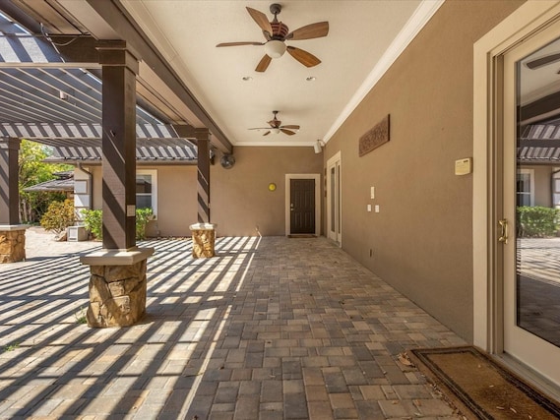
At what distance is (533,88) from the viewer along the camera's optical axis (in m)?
1.94

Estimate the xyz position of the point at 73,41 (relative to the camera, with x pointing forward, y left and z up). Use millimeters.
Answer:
(3018, 2021, 1648)

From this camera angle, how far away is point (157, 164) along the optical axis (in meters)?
9.94

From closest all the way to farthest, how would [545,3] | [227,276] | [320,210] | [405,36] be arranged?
[545,3]
[405,36]
[227,276]
[320,210]

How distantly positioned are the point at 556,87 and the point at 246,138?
7762 millimetres

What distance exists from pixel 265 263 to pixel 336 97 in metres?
3.31

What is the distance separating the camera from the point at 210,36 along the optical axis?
3.53 m

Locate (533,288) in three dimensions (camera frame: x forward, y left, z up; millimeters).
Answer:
(1987, -1665, -516)

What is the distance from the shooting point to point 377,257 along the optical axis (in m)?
4.59

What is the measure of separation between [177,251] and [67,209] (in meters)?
5.24

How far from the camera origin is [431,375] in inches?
76.0

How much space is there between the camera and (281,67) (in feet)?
14.1

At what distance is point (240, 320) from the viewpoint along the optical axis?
2.95 meters

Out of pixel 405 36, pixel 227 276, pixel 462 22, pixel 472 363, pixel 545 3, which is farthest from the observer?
pixel 227 276

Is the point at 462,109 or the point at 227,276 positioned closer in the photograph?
the point at 462,109

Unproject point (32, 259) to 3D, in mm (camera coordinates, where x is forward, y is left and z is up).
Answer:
(6238, 4987, -993)

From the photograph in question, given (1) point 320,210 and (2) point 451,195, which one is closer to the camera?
(2) point 451,195

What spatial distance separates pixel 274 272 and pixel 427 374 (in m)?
3.12

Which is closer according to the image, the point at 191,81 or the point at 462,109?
the point at 462,109

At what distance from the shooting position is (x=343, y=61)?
13.6 feet

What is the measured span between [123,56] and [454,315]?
150 inches

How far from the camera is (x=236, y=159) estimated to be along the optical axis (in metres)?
9.58

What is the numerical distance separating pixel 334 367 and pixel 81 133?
7.48 m
